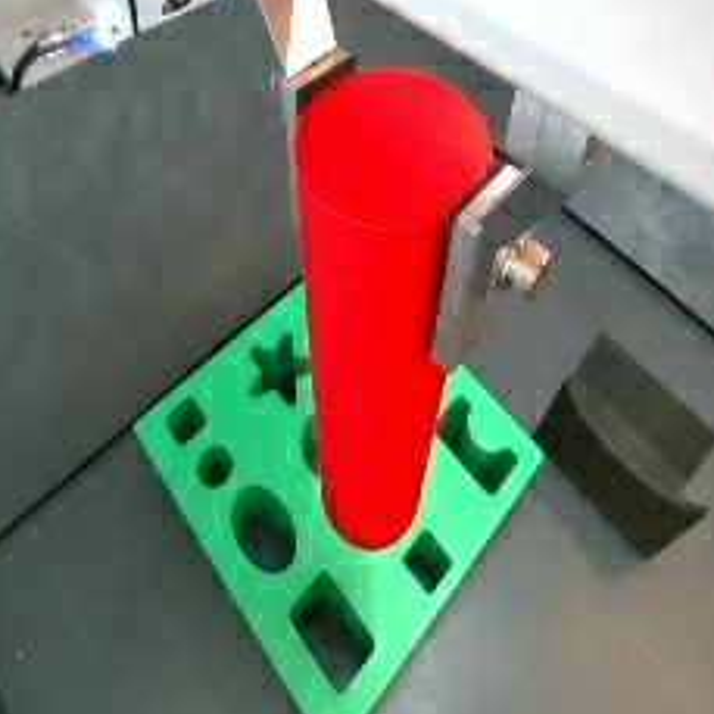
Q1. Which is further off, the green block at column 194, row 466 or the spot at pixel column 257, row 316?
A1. the spot at pixel column 257, row 316

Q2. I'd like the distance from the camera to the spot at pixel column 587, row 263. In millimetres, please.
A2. approx. 565 millimetres

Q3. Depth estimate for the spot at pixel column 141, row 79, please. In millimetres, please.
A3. approx. 404 millimetres

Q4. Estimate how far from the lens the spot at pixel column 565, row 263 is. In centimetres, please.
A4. approx. 56 centimetres

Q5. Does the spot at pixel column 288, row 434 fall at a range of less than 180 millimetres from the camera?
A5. no

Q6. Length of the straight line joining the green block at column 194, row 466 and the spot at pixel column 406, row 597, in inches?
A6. approx. 7 inches

